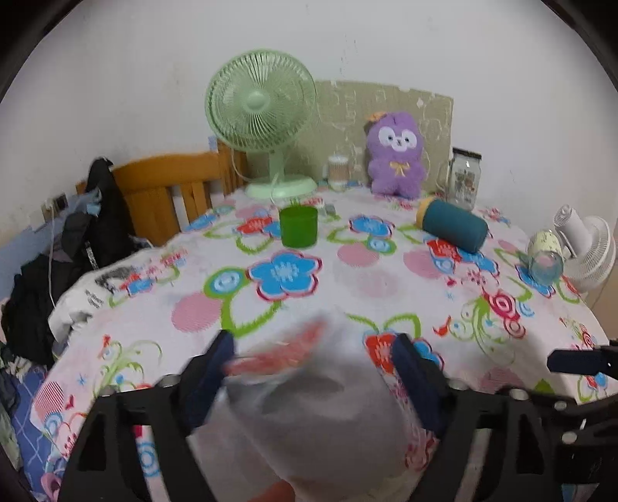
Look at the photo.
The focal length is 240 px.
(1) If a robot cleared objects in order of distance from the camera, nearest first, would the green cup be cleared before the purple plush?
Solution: Yes.
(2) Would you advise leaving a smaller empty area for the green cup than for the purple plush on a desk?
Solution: Yes.
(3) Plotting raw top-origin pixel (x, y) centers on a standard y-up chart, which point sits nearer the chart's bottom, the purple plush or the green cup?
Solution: The purple plush.
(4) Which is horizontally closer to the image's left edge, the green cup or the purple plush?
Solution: The green cup.
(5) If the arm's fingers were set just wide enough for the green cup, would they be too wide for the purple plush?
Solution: No.
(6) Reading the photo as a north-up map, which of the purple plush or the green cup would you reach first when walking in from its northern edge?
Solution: The purple plush.
